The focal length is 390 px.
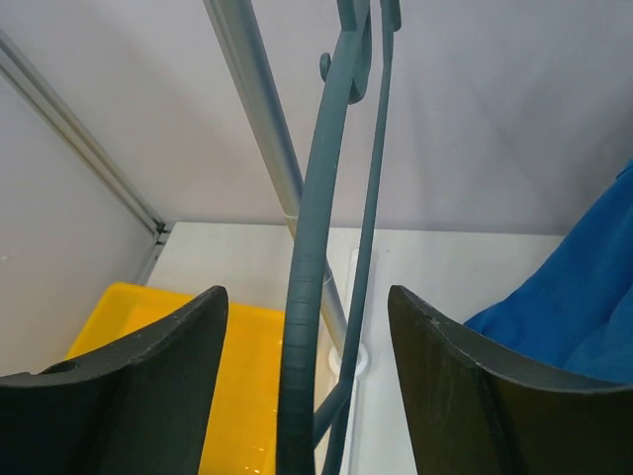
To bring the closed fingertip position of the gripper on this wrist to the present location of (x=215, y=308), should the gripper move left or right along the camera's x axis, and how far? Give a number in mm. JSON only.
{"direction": "left", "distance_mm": 30}

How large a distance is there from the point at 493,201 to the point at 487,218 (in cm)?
4.1

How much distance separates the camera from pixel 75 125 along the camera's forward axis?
0.619 m

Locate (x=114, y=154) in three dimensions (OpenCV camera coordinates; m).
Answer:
(-0.354, -0.151, 0.674)

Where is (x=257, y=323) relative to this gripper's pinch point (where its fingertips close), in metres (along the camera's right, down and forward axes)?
(-0.086, 0.105, 0.443)

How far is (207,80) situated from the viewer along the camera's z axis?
511 mm

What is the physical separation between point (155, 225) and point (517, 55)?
71.1cm

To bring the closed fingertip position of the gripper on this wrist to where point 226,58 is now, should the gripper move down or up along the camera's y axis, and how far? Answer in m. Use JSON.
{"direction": "up", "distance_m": 0.107}

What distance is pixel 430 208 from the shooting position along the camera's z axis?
62.7 centimetres

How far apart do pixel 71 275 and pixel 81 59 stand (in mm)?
344

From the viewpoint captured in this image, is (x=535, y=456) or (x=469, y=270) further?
(x=469, y=270)

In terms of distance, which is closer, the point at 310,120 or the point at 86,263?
the point at 310,120

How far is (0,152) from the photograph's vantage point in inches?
21.03

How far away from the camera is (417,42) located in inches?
16.34

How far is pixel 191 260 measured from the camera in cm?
73.2

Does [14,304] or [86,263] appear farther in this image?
[86,263]

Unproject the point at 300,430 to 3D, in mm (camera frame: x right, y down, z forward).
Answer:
(-4, 45, 92)

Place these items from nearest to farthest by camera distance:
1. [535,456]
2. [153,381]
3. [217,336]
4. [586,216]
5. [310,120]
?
[535,456], [153,381], [217,336], [586,216], [310,120]

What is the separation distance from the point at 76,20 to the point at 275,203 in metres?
0.377

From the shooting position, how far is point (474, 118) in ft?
1.571

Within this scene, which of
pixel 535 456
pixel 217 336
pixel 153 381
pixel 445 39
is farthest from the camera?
pixel 445 39

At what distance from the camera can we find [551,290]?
0.429 meters

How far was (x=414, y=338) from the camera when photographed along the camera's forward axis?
0.369 feet

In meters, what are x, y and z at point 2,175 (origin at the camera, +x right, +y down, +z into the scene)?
(-0.440, -0.091, 0.537)

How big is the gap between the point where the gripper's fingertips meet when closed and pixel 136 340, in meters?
0.070

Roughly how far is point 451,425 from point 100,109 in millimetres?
667

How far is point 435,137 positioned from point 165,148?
425mm
